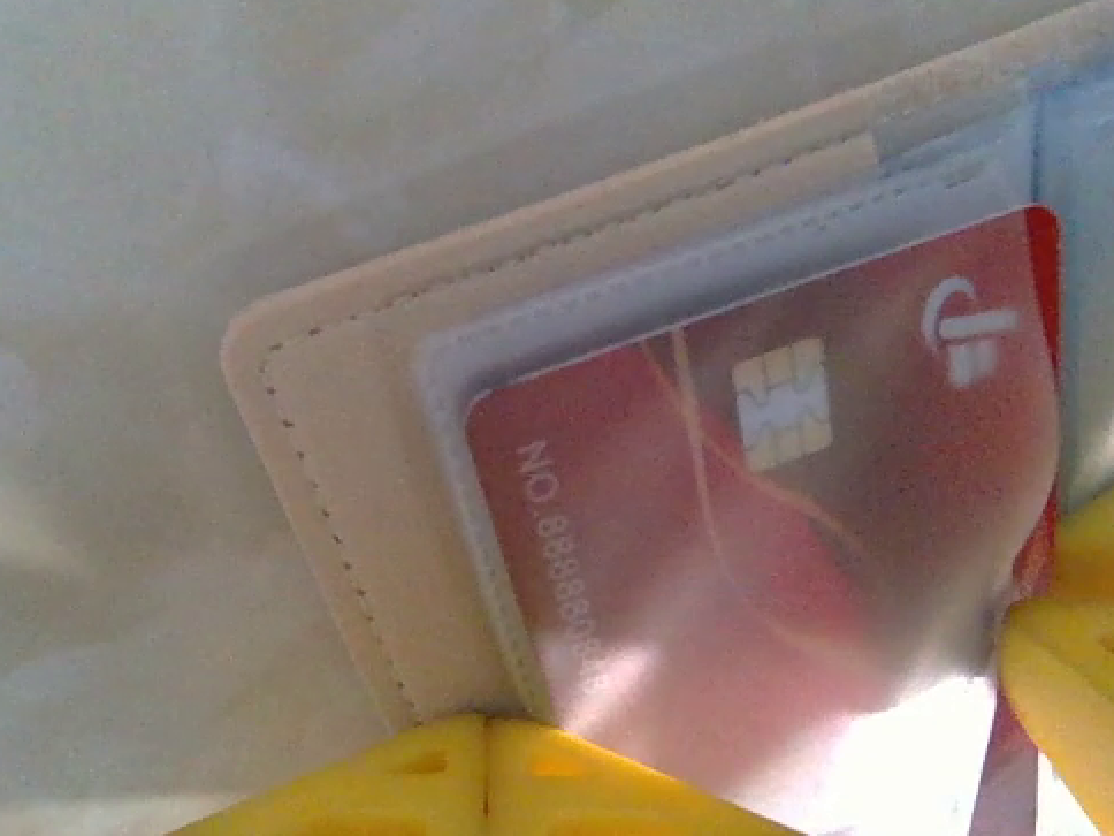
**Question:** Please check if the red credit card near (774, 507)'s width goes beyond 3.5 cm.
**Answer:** Yes

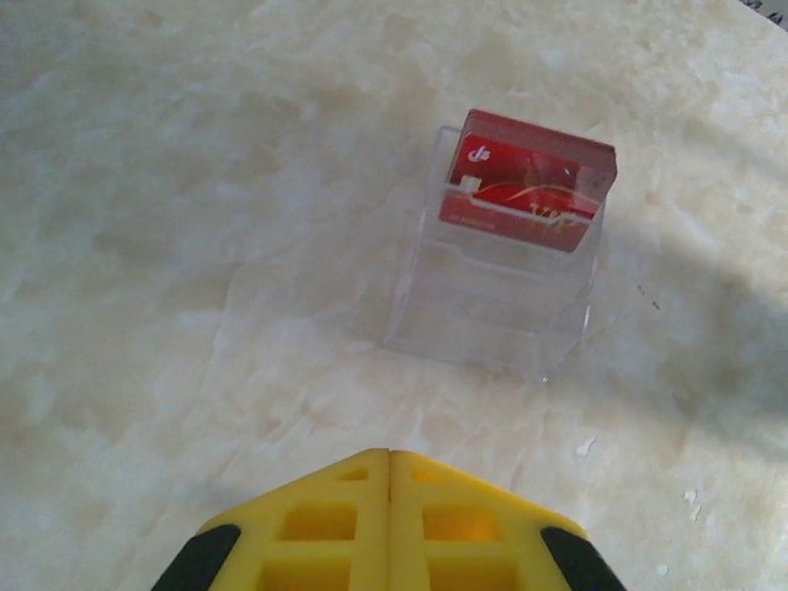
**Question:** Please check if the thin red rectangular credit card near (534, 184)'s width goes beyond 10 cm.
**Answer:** No

